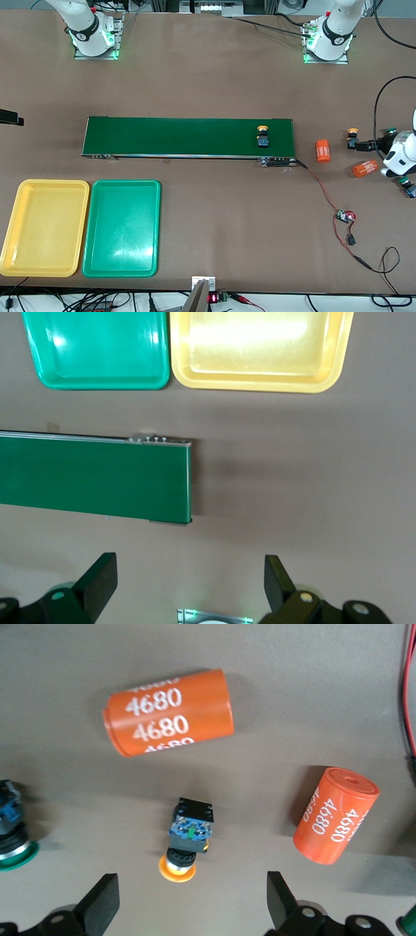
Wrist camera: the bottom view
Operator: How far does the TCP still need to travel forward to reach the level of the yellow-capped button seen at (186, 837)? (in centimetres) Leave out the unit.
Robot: 6.4
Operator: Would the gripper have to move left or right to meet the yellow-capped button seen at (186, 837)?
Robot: left
